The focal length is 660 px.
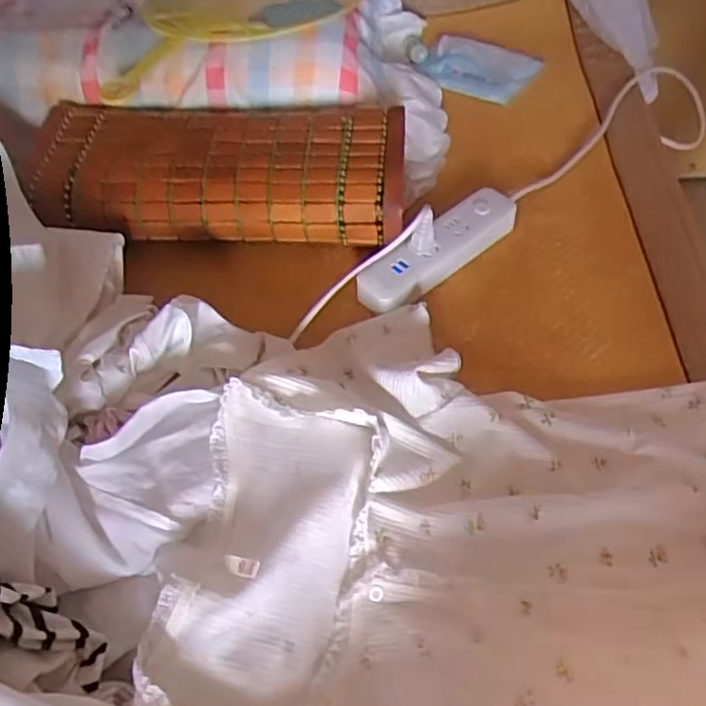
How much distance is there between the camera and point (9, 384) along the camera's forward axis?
1.441 feet

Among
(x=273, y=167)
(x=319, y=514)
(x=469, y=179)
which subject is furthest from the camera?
(x=469, y=179)

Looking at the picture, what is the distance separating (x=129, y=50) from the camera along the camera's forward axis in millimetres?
685

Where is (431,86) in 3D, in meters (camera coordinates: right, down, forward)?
(0.090, -0.306, 0.756)

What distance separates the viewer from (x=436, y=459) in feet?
1.626

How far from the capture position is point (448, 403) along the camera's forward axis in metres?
0.500

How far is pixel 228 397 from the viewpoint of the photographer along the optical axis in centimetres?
47.8

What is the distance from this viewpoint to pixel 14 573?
1.325ft

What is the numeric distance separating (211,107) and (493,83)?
33.4 cm

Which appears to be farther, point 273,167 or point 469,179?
point 469,179

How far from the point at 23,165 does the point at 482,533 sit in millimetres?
553

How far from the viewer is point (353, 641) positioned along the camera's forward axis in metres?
0.431

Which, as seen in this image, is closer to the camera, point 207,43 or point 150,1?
point 207,43

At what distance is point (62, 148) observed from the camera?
0.662 metres

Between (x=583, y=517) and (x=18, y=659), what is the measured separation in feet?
1.210

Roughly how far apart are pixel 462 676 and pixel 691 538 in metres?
0.192

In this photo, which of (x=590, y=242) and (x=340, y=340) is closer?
(x=340, y=340)

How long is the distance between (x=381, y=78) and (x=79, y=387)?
467 millimetres

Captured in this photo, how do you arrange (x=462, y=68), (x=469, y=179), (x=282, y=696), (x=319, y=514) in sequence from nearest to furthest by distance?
(x=282, y=696), (x=319, y=514), (x=469, y=179), (x=462, y=68)

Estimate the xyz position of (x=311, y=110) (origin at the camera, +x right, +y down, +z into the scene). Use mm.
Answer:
(-43, -252, 685)

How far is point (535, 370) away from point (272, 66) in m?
0.407

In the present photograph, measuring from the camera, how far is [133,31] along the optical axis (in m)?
0.700

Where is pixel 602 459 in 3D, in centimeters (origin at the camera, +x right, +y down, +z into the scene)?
(19.1, 8.2, 50.6)
